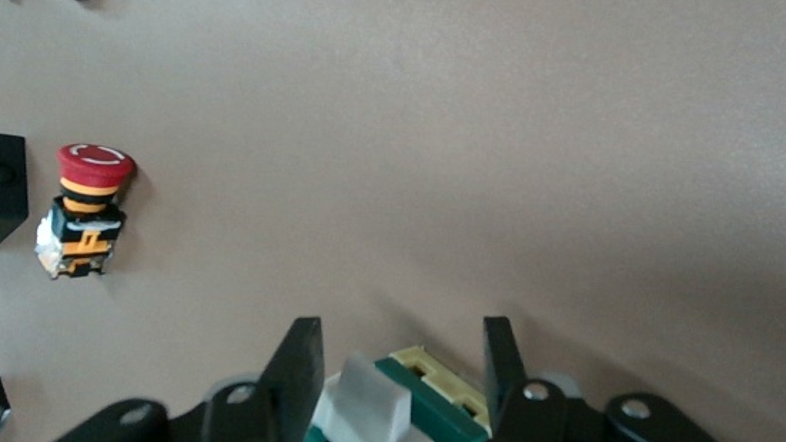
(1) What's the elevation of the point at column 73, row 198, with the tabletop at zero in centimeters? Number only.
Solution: 2.8
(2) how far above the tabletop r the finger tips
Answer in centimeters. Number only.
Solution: 3.6
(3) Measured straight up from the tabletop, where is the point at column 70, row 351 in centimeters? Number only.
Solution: 0.0
